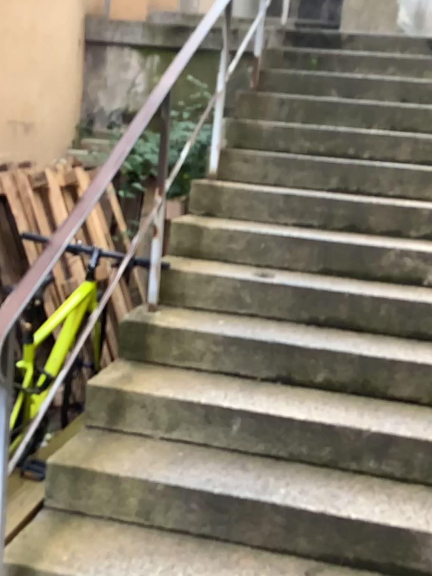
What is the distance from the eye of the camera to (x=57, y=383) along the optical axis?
252 centimetres

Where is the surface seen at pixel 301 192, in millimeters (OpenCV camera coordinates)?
(433, -484, 3726)

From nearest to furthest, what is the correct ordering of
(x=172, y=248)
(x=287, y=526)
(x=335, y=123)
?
(x=287, y=526) → (x=172, y=248) → (x=335, y=123)

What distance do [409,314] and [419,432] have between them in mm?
682

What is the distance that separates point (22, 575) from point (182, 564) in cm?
46

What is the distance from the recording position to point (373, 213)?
363cm

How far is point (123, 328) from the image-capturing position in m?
2.92

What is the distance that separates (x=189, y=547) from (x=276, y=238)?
5.24 ft

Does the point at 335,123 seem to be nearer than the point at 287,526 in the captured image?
No

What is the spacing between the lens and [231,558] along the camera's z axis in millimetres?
2171

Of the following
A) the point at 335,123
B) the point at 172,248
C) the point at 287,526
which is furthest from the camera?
the point at 335,123

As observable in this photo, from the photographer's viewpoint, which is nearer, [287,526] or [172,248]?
[287,526]

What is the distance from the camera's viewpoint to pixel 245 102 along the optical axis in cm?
451

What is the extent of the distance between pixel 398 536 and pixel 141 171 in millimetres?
3193

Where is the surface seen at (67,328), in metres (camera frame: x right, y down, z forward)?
(-0.56, 0.15, 2.76)

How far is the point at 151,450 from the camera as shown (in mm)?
2499

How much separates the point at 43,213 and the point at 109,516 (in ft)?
6.07

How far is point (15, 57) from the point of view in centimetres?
445

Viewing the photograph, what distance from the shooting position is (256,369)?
2792 mm

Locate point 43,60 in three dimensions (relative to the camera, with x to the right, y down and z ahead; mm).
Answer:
(-1142, -1505, 4908)

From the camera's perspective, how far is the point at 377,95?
4.79 metres

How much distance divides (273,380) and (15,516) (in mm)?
1035
